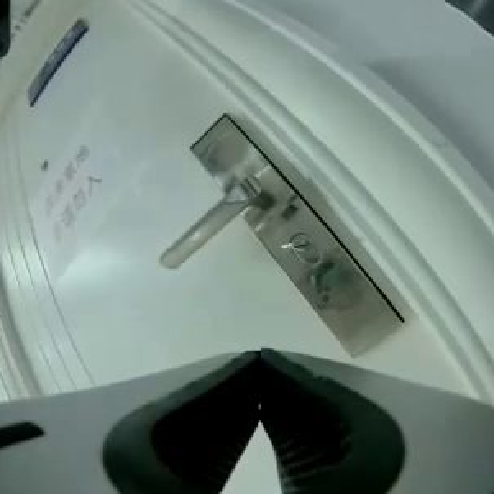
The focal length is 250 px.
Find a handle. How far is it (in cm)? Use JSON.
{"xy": [245, 197], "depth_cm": 22.8}
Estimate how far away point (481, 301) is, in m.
0.17
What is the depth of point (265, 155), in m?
0.28
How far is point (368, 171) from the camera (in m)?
0.21
